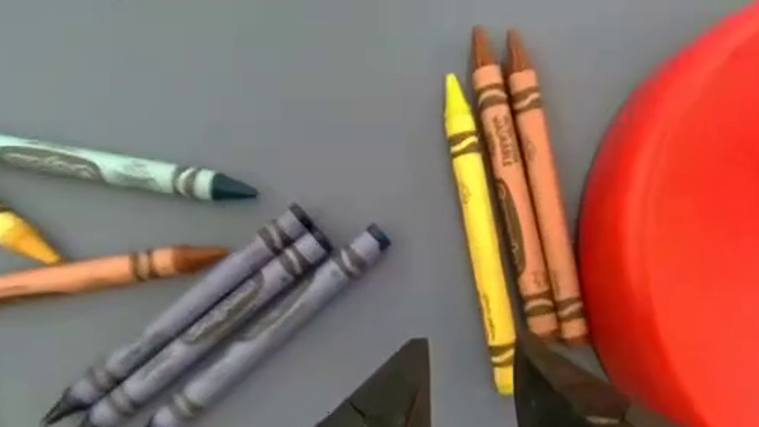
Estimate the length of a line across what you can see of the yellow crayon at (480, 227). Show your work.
Actual size ≈ 9.1 cm
Endpoints: (451, 74), (512, 392)
Size in pixels = sqrt((512 - 451)^2 + (392 - 74)^2) = 324 px
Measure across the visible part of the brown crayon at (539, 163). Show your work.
Actual size ≈ 9.1 cm
Endpoints: (511, 31), (578, 343)
Size in pixels = sqrt((578 - 511)^2 + (343 - 31)^2) = 319 px
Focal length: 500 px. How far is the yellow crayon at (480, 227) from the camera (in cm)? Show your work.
Depth = focal length * actual size / size in pixels = 500 * 9.1 / 324 = 14.0 cm
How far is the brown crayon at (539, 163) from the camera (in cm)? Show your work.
Depth = focal length * actual size / size in pixels = 500 * 9.1 / 319 = 14.3 cm
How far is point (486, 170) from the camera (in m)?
0.145
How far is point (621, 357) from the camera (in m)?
0.133
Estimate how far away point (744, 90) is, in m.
0.123
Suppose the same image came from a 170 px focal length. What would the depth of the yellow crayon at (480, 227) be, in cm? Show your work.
Depth = focal length * actual size / size in pixels = 170 * 9.1 / 324 = 4.8 cm
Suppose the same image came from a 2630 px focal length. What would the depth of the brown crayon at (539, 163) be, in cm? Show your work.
Depth = focal length * actual size / size in pixels = 2630 * 9.1 / 319 = 75.0 cm
